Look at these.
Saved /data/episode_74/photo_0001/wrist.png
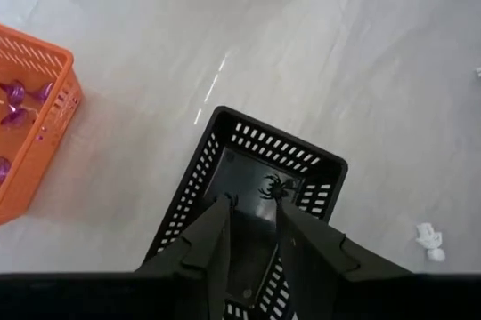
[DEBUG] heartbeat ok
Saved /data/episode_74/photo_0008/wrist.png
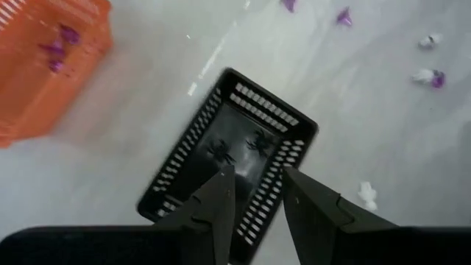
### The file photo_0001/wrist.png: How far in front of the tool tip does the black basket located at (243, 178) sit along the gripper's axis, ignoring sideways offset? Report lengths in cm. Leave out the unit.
14.9

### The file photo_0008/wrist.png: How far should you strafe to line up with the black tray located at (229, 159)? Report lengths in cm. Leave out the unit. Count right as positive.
-2.0

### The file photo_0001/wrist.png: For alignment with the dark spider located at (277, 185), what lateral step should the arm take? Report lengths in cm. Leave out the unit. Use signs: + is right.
+3.5

